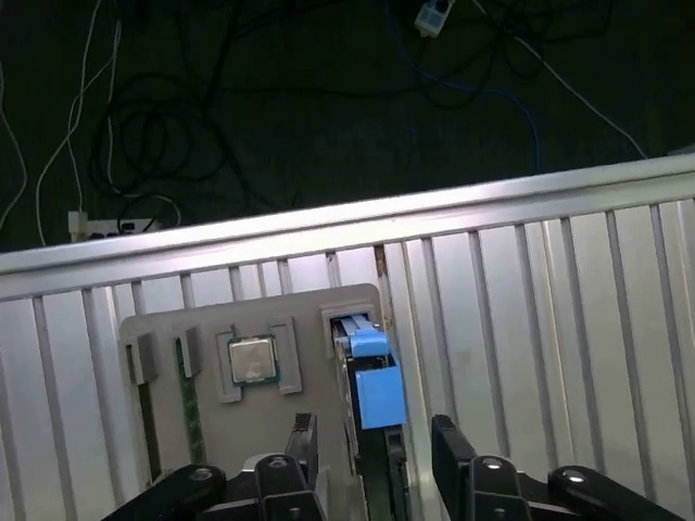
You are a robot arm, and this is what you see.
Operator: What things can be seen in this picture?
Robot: There is a ribbed metal surface, a grey tray holding a square chip, a green stick-like board and a part with blue pieces, along with black gripper fingers, loose cables and power strips.
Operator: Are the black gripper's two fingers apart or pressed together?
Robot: The two fingers are apart, with a gap between them.
Operator: Find the depth of the grey holder at (310, 314). Report lengths in cm. Leave out the unit.
Robot: 34.2
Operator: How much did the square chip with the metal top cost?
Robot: The photo can't show that.
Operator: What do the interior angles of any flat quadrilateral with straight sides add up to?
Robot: They add up to 360 degrees.
